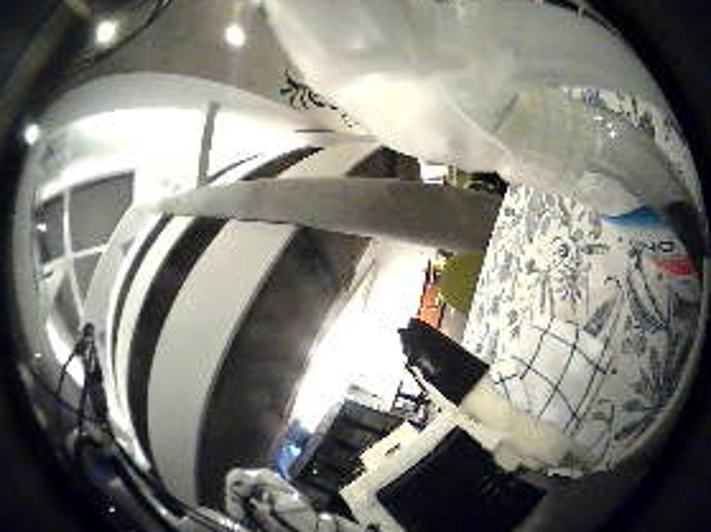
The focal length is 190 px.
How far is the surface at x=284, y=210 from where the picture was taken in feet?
6.7 feet.
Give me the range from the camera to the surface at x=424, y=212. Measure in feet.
5.0 feet.
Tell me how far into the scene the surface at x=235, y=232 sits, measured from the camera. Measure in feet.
7.4 feet.
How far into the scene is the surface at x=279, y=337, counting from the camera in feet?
7.1 feet.
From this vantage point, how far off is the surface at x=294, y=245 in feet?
6.8 feet.
